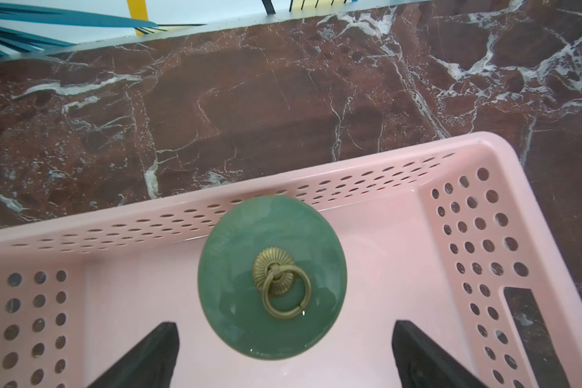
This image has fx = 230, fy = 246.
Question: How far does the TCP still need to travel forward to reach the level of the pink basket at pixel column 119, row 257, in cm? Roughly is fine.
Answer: 10cm

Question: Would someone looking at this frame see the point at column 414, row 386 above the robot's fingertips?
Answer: no

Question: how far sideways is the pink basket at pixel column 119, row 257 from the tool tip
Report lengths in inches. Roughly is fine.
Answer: 6in to the left

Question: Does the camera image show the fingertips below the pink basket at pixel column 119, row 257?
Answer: yes

